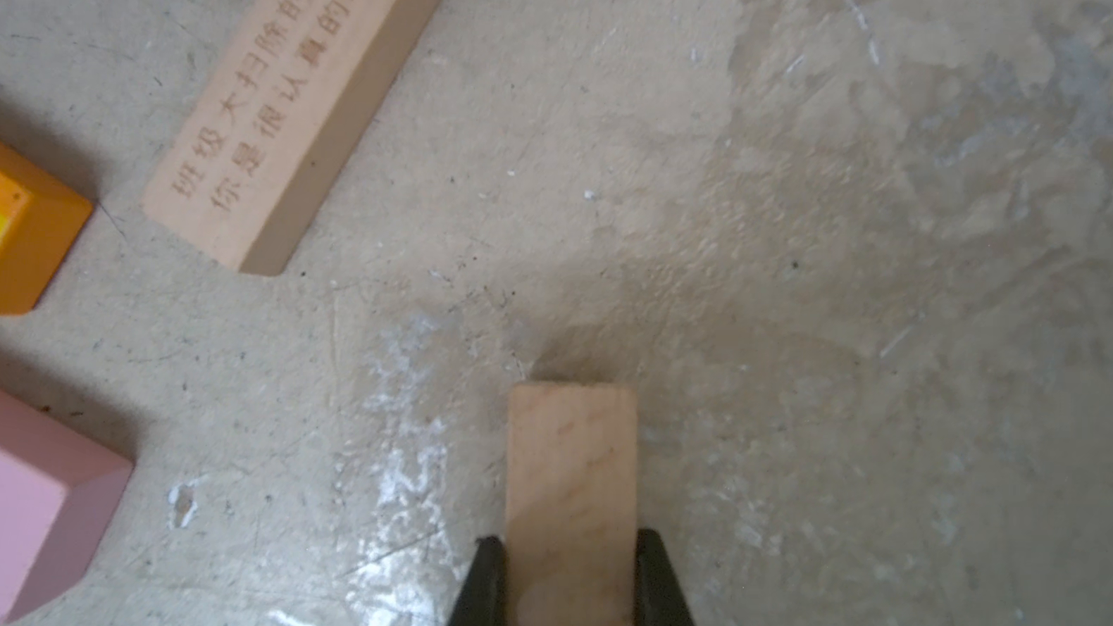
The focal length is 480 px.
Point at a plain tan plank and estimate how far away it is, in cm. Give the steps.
Pixel: (574, 426)
Opposite edges: (506, 552), (634, 553)
Size in pixels = √((634 - 506)² + (553 - 552)²) = 128 px
Real size ≈ 2.3 cm
Depth = focal length × real size / size in pixels = 480 × 2.3 / 128 = 8.6 cm
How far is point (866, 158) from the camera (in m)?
0.110
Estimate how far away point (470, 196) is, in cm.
10.9
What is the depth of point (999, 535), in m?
0.109
